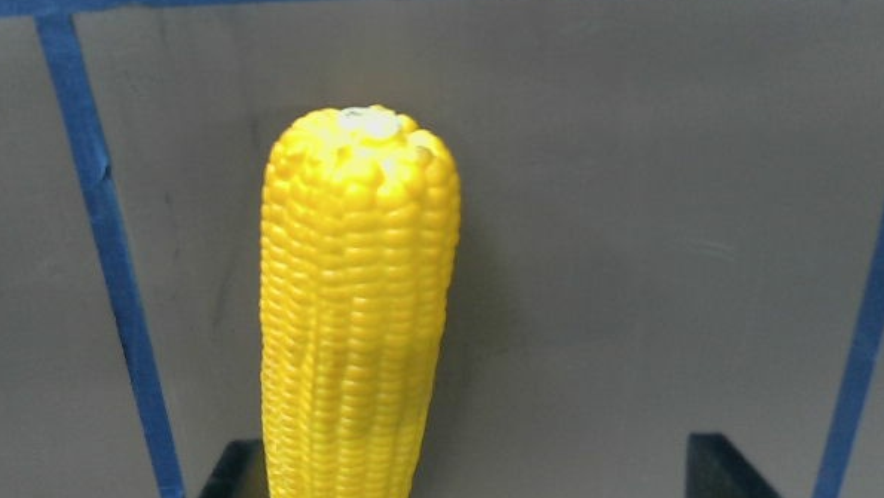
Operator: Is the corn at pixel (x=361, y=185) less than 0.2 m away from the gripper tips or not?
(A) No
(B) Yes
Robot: (B)
